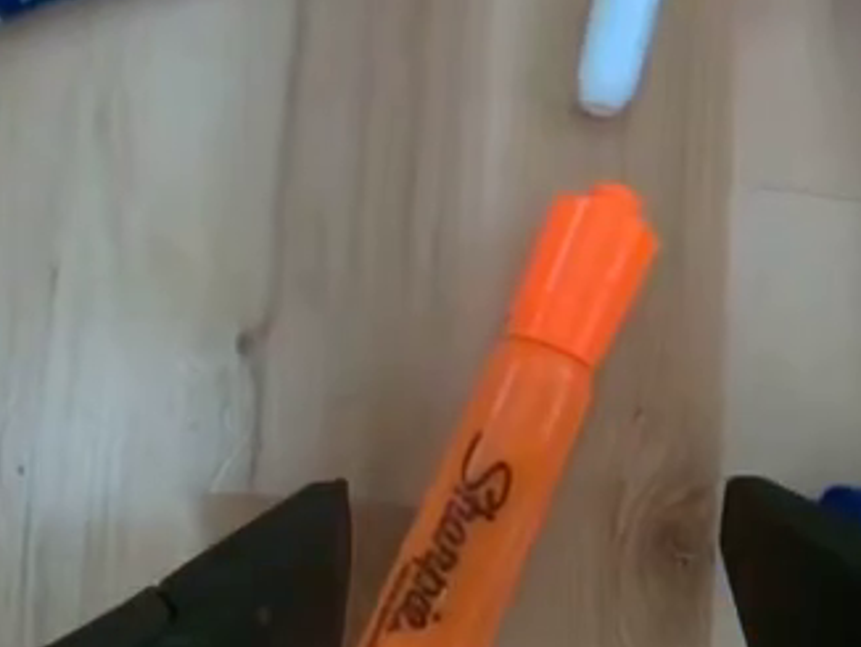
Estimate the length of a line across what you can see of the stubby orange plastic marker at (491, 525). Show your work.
True size ≈ 1.6 cm
Edge pixels: (426, 498), (531, 542)
Size in the image = √((531 − 426)² + (542 − 498)²) = 114 px
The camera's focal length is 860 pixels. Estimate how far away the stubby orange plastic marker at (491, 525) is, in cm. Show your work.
Distance = focal length × true size ÷ size in the image = 860 × 1.6 ÷ 114 = 12.1 cm
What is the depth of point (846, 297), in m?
0.15
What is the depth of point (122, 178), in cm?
13.4
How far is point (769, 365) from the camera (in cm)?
14.6
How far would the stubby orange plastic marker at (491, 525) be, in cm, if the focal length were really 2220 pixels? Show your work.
Distance = focal length × true size ÷ size in the image = 2220 × 1.6 ÷ 114 = 31.2 cm
